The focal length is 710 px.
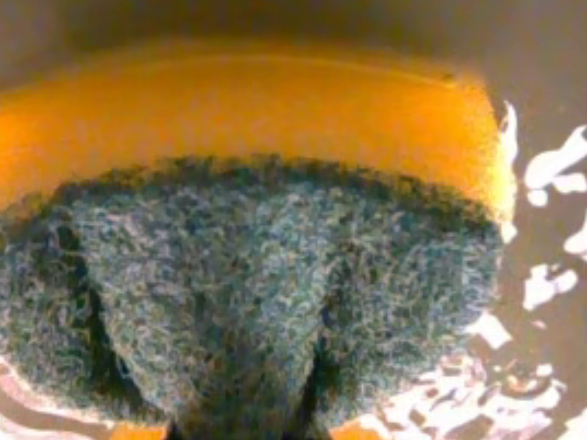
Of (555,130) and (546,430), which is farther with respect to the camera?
(546,430)

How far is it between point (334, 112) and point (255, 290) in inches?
0.71

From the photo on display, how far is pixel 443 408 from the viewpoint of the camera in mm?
106

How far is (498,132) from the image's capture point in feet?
0.254

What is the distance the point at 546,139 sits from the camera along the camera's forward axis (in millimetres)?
79

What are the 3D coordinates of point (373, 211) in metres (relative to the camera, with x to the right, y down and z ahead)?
(0.007, -0.001, 0.064)

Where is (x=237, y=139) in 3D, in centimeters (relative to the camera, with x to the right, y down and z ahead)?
(-0.5, -0.7, 6.2)

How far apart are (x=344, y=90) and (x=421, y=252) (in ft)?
0.056

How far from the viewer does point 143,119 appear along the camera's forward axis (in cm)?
6.4

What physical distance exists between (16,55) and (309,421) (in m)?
0.050

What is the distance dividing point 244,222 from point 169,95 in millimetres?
14

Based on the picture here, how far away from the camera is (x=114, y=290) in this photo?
6.9 cm

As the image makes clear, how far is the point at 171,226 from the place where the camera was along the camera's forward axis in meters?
0.063

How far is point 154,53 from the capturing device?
0.235 feet

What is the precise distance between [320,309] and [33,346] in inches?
1.19

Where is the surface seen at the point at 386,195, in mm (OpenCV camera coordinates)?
(8, -2, 63)

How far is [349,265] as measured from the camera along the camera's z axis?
6.9cm

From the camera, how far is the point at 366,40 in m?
0.072

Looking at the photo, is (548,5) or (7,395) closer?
(548,5)

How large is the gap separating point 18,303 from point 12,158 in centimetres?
1.4

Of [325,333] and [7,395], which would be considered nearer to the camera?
[325,333]
